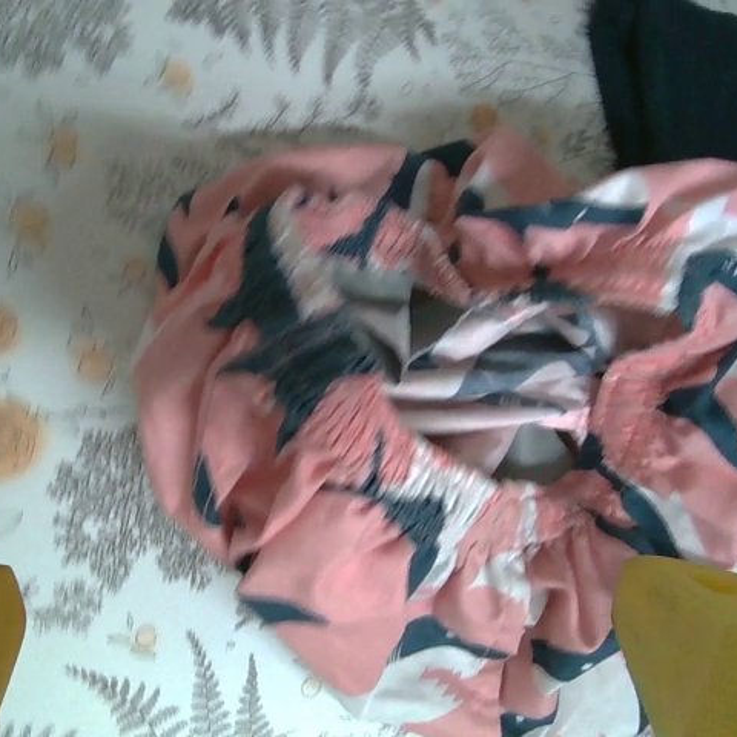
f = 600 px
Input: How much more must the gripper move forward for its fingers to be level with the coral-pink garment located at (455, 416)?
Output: roughly 15 centimeters
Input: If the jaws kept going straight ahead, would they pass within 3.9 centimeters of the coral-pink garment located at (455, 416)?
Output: no
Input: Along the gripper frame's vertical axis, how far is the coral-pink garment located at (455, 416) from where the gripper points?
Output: 5 centimeters down
